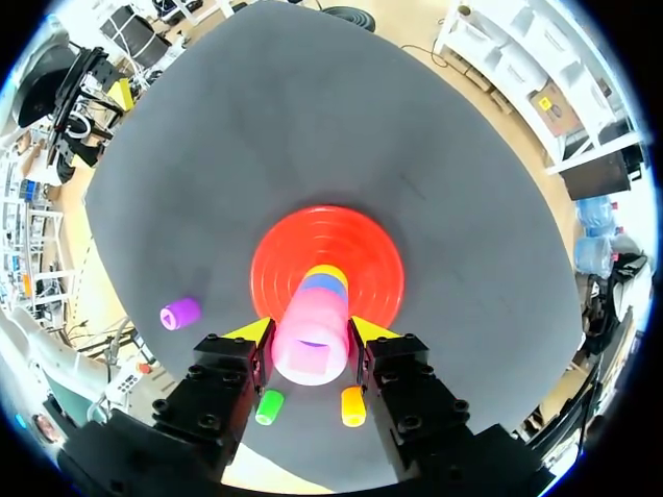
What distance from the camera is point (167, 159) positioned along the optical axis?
0.26 meters

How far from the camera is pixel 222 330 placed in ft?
0.85

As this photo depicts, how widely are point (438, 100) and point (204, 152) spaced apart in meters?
0.34

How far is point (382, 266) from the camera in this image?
8.74 inches

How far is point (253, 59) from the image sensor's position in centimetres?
24.2

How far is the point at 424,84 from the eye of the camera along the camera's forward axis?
8.99 inches

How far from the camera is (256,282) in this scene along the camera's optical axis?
9.10 inches

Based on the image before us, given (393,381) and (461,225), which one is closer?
(393,381)

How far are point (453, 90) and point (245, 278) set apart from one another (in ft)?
1.30

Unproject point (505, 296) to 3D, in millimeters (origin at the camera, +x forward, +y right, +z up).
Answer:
(231, 242, -69)

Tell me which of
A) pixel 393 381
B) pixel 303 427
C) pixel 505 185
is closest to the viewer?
pixel 393 381

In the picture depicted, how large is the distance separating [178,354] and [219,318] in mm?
129

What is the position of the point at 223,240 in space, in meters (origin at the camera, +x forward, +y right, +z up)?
(0.254, -0.135, 0.010)

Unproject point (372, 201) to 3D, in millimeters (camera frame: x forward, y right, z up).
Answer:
(241, 46, 52)

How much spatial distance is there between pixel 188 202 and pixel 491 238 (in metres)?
0.41

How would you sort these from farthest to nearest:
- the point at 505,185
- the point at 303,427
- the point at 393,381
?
the point at 303,427 > the point at 505,185 > the point at 393,381

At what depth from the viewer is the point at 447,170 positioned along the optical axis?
9.18 inches

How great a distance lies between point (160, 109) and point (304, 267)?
1.330ft

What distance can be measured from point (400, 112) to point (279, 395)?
16.29 inches

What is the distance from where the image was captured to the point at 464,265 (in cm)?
23.6

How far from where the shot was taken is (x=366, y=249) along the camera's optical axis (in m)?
0.22

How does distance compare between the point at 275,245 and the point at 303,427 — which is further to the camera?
the point at 303,427

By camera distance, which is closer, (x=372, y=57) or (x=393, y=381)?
(x=393, y=381)
